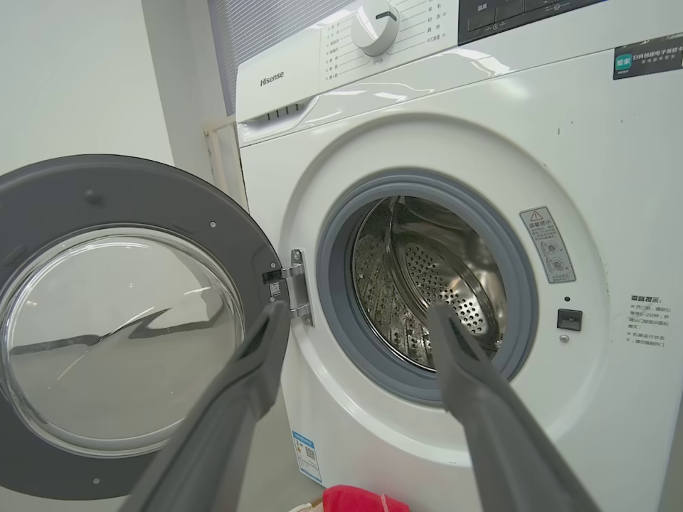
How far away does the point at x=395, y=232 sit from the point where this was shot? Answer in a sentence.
The camera is 87.0 centimetres from the point at x=395, y=232.
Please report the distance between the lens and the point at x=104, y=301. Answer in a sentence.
The depth is 42.3 centimetres.
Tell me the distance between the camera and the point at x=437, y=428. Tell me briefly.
48.2 centimetres.
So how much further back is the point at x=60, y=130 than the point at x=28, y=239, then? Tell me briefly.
Roughly 104.6 centimetres.
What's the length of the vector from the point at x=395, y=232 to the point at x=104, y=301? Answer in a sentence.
It's about 62.3 centimetres.
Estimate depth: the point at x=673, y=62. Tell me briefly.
25.5 centimetres or so.
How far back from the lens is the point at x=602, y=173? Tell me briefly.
Looks like 29.5 centimetres.
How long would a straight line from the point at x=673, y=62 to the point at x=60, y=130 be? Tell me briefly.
Around 184.8 centimetres, point to point.
